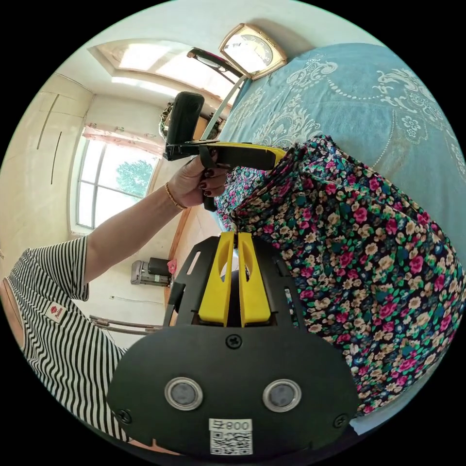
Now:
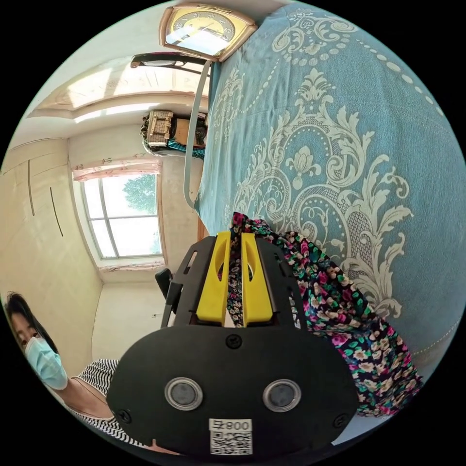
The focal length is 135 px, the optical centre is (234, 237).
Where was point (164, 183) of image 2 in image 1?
[162, 169]
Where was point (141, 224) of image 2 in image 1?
[127, 203]
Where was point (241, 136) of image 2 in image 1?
[249, 125]
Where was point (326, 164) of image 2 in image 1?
[289, 128]
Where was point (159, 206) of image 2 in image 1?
[150, 189]
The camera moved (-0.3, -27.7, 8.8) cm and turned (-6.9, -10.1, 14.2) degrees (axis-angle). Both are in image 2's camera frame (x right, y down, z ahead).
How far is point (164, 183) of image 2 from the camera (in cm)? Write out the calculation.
Same point in image 1: (162, 169)
Lens distortion: too large to triangulate
Depth ≈ 260.1 cm
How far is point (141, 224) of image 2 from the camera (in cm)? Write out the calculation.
Same point in image 1: (127, 203)
Lens distortion: too large to triangulate
Depth ≈ 306.9 cm
